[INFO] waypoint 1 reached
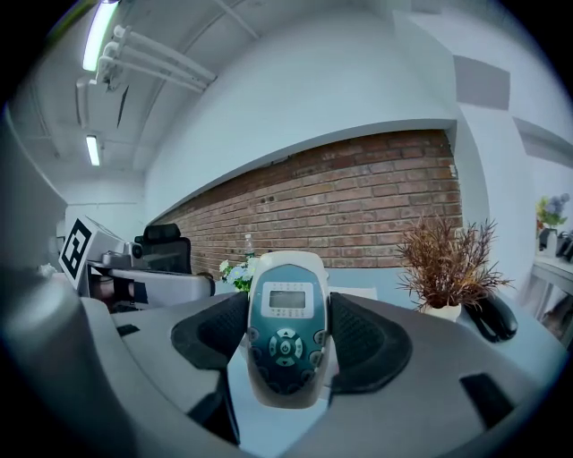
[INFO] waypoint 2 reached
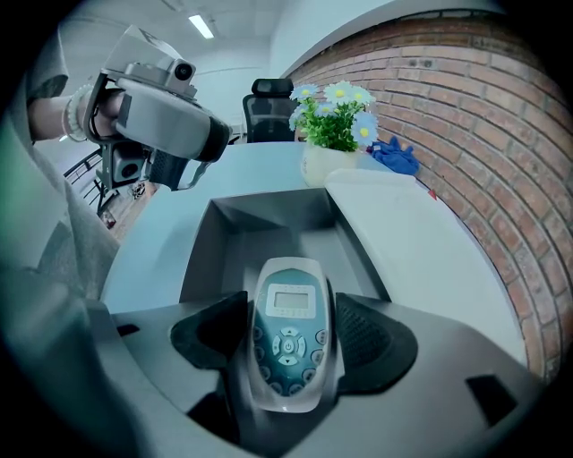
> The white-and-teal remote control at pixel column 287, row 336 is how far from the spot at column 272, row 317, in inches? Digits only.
0.6
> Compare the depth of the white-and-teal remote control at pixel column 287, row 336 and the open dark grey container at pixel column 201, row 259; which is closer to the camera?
white-and-teal remote control
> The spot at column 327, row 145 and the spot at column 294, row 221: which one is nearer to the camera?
spot at column 294, row 221
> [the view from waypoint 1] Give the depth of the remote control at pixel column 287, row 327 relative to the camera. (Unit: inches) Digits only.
3.0
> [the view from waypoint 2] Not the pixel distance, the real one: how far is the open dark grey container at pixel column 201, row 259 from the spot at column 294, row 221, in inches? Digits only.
4.1
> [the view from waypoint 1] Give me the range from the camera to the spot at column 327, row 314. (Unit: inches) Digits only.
3.2
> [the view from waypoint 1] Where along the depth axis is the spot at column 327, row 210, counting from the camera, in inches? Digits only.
28.0
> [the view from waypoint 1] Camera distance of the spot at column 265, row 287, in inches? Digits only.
3.6
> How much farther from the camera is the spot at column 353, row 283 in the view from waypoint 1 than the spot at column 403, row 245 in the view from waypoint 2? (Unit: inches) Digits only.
17.2
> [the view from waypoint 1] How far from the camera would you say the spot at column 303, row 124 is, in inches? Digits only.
23.3
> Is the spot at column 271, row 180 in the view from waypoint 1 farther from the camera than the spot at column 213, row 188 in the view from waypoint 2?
Yes
